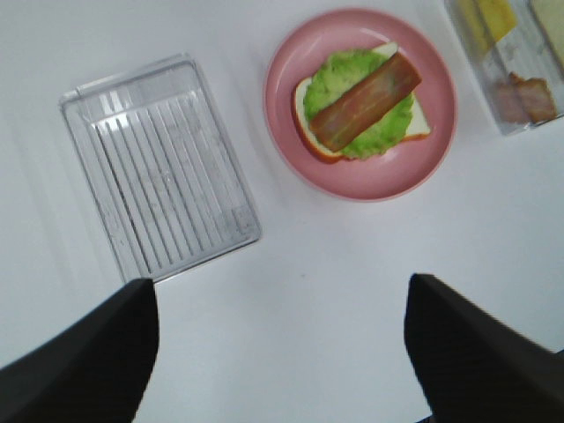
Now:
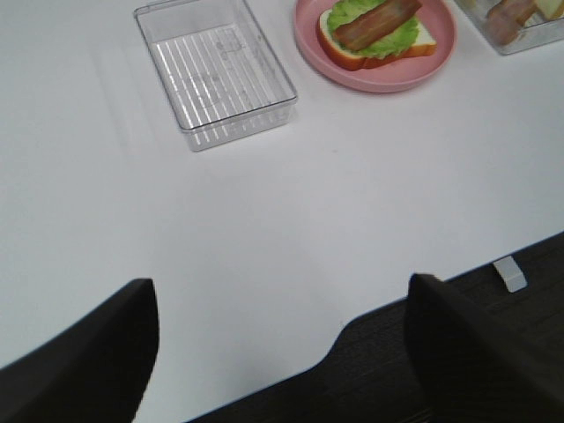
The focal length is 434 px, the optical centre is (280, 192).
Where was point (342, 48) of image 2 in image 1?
[319, 143]
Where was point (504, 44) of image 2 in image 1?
[511, 122]
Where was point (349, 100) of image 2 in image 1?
[325, 203]
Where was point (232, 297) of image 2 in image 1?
out of view
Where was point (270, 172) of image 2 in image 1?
[233, 306]
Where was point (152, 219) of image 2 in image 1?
hidden
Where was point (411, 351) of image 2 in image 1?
on the gripper
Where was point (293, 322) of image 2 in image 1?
out of view
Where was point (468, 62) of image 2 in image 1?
[466, 145]
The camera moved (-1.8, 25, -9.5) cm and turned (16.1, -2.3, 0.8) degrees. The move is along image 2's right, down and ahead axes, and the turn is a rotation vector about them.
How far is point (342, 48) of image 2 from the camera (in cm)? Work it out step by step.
Match in image 1: (319, 143)
Lens distortion: small
Without the rotation = (319, 143) rotated by (-16.1, 2.3, -0.8) degrees = (337, 265)
Disparity in y = 265 - 48 = 217 px
Pixels from centre = 265 - 192 = 73 px
Depth = (focal length * move down - pixels from centre * move ahead) / disparity = (434 * 25 - 73 * (-9.5)) / 217 = (10850 - (-693.5)) / 217 = 11543.5 / 217 = 53.2 cm
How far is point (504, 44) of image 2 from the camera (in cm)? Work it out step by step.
Match in image 1: (511, 122)
Lens distortion: small
Without the rotation = (511, 122) rotated by (-16.1, 2.3, -0.8) degrees = (532, 241)
Disparity in y = 241 - 44 = 197 px
Pixels from centre = 241 - 192 = 49 px
Depth = (focal length * move down - pixels from centre * move ahead) / disparity = (434 * 25 - 49 * (-9.5)) / 197 = (10850 - (-465.5)) / 197 = 11315.5 / 197 = 57.4 cm
